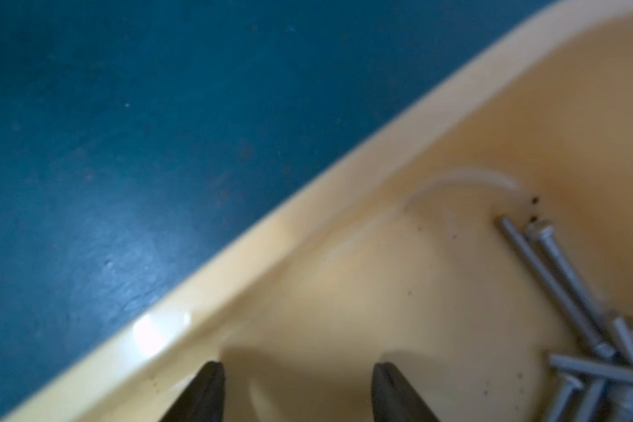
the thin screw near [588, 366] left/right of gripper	right
